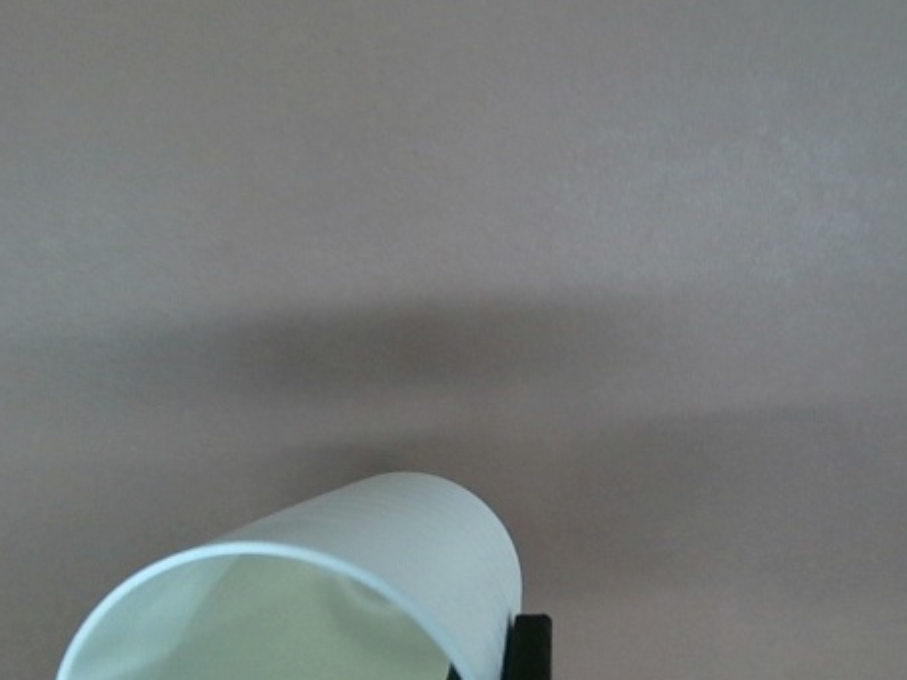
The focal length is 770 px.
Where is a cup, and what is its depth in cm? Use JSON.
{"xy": [341, 605], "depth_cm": 21.1}
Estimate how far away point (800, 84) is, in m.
0.258
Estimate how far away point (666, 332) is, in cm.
27.0
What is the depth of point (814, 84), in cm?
25.8
